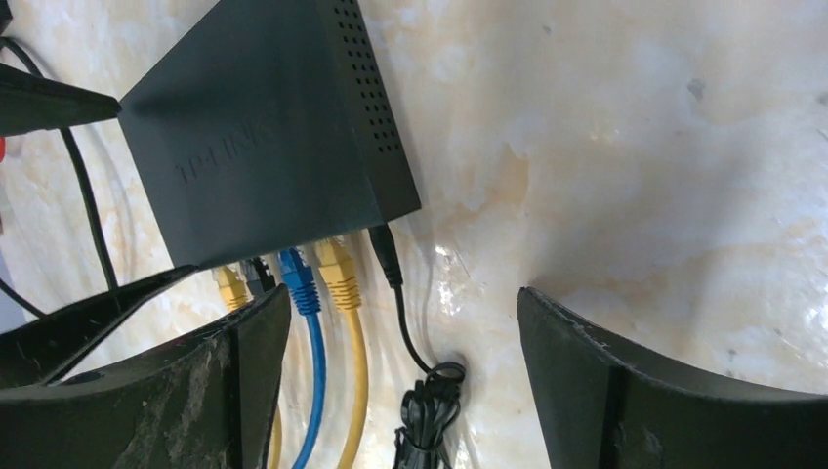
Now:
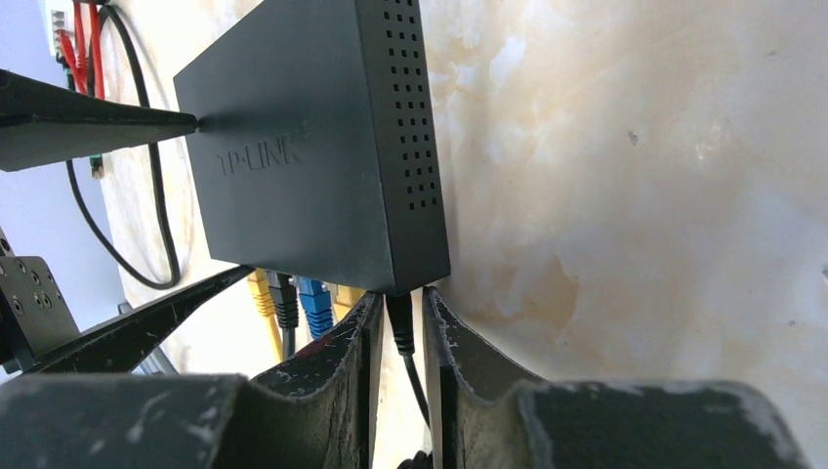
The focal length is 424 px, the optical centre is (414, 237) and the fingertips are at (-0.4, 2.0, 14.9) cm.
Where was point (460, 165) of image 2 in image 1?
[412, 94]
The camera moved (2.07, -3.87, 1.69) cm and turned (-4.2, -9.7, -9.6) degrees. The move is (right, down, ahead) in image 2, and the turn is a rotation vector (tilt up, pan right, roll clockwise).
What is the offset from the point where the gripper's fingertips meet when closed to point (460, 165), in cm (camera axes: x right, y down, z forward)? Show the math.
In image 1: (412, 94)
Lens distortion: small
Without the rotation = (412, 94) rotated by (4.2, 9.7, 9.6) degrees = (513, 63)
Shift in y = 63 − 165 = -102 px
Pixels from centre = 63 − 237 = -174 px
Depth = (focal length × move down − pixels from centre × move ahead) / shift = (424 × (-3.87) − (-174) × 1.69) / (-102) = (-1640.88 − (-294.06)) / (-102) = -1346.82 / (-102) = 13.2 cm
Right of the camera = (x − centre x) × depth / focal length = (460 − 414) × 13.2 / 424 = 1.4 cm
Down from the camera = (y − centre y) × depth / focal length = (165 − 237) × 13.2 / 424 = -2.2 cm
Offset = (right, down, depth) − fingertips = (1.4, -2.2, 13.2) − (-0.4, 2.0, 14.9) = (1.8, -4.2, -1.7) cm
If I closed now, would that point be between the fingertips? no
